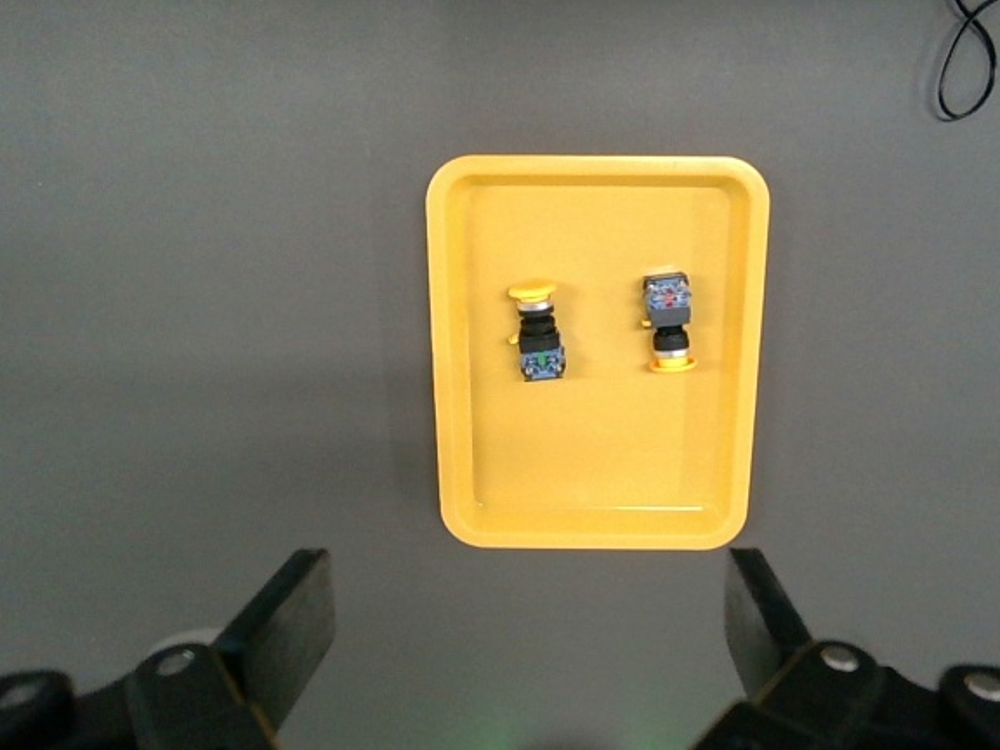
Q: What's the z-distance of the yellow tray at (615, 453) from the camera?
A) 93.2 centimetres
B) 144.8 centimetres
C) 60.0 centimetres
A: C
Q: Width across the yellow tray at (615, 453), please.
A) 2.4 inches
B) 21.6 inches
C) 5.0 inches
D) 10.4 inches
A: D
